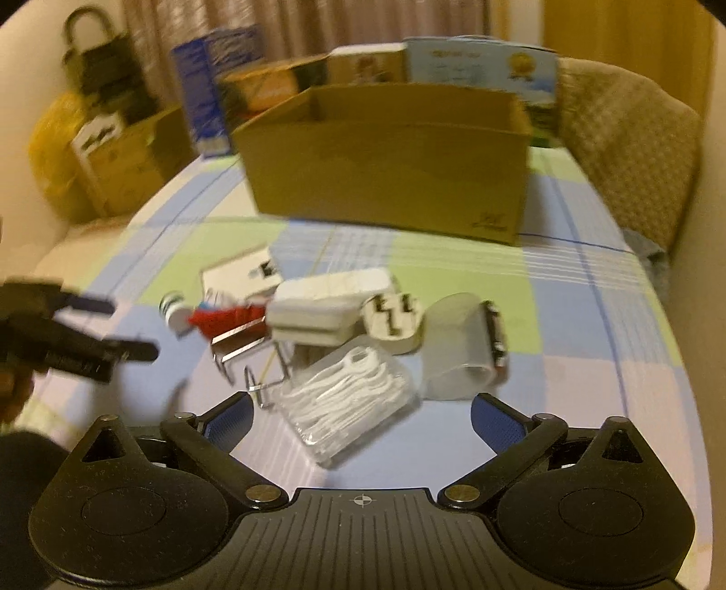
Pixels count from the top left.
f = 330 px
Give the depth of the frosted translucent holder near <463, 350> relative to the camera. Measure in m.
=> approx. 0.224 meters
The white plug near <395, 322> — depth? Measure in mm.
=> approx. 265 millimeters
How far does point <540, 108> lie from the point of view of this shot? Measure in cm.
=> approx. 47.3 centimeters
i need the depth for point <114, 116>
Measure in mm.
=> approx. 1111 millimeters
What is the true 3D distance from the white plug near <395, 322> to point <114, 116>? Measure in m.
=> approx. 1.791 meters
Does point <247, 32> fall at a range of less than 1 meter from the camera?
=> yep
